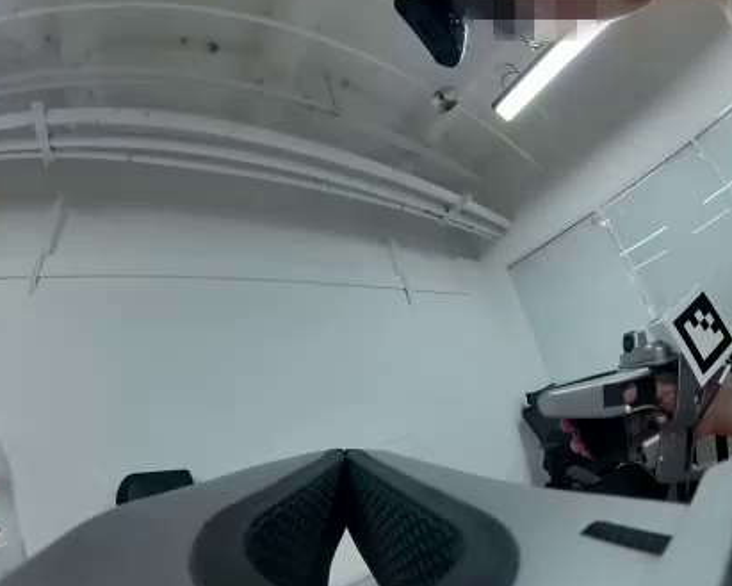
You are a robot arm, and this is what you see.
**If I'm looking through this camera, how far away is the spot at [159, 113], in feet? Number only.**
3.4

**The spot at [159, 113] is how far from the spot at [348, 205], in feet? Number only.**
5.6

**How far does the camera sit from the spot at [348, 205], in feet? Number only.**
8.1

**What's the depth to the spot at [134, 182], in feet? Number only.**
4.7

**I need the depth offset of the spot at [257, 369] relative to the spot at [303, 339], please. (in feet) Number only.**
-0.8

